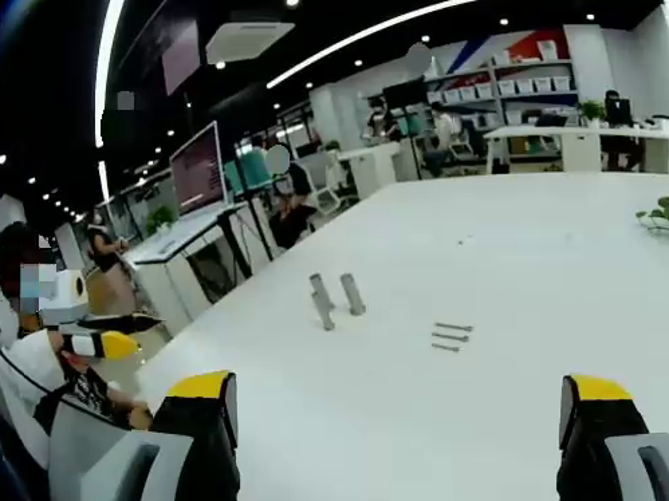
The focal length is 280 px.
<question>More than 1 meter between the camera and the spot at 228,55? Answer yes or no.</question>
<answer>Yes</answer>
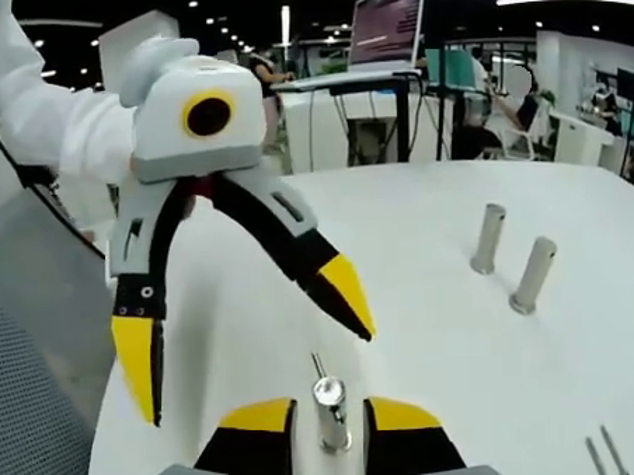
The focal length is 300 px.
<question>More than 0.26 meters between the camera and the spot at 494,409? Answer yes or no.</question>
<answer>No</answer>
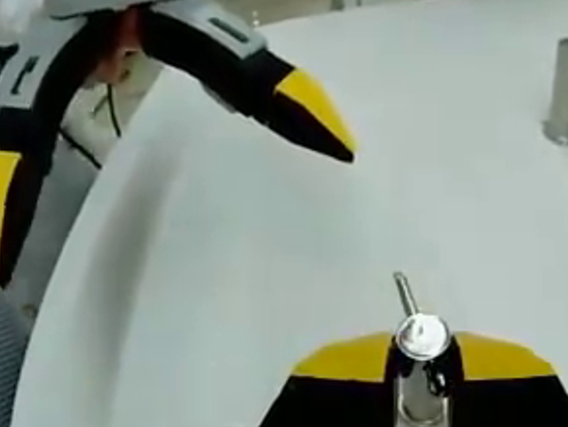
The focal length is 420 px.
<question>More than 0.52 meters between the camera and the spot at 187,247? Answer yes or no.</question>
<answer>No</answer>
